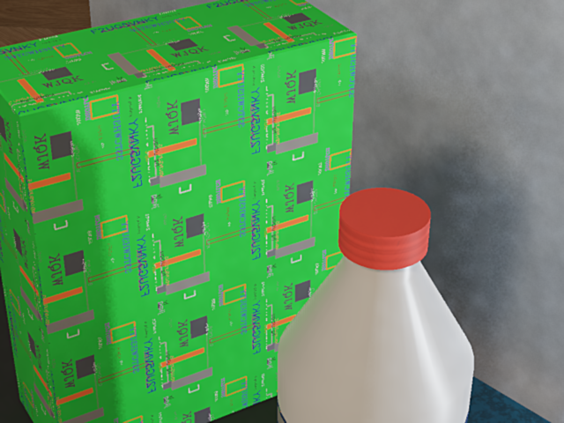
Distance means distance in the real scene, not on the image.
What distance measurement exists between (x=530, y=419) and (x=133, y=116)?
0.777 m

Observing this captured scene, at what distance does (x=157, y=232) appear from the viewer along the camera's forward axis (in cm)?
50.7

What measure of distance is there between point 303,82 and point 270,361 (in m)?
0.153

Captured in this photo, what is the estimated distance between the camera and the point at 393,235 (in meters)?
0.371

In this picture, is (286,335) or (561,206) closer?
(286,335)

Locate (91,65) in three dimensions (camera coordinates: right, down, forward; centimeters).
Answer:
(-7.9, -6.0, 48.1)

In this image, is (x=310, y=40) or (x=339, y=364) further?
(x=310, y=40)

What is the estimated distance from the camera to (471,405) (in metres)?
1.160

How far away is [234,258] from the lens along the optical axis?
0.538m

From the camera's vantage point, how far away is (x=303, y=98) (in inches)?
20.22

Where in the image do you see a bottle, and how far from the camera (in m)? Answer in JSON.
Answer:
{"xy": [376, 328], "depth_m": 0.384}

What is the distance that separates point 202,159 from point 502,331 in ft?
2.567

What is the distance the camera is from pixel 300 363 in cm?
39.9

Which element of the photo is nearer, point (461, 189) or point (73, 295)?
point (73, 295)

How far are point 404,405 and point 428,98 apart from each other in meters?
0.811

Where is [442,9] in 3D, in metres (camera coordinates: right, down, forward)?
(0.154, -0.194, 1.112)

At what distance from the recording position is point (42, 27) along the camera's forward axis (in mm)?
3686

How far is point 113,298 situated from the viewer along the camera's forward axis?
51.2 centimetres
